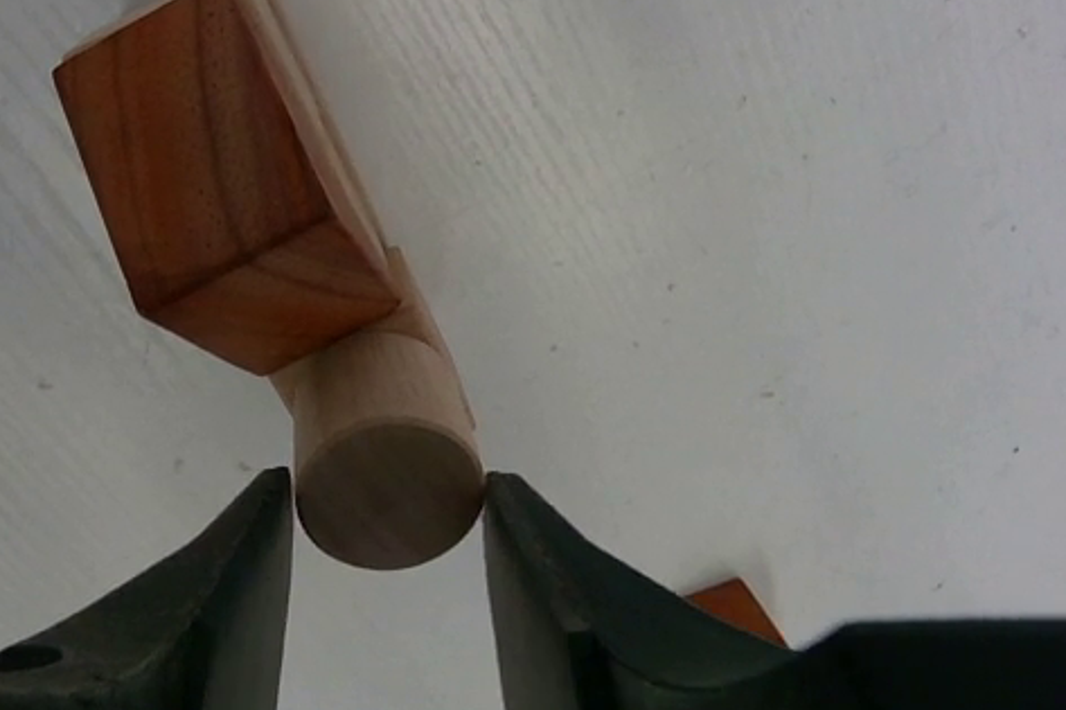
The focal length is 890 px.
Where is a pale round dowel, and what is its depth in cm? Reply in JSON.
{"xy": [391, 472], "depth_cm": 13.3}
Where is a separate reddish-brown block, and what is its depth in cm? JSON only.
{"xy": [240, 228], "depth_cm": 11.6}
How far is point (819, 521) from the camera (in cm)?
24.8
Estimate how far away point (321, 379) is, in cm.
14.5
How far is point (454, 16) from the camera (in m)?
0.170
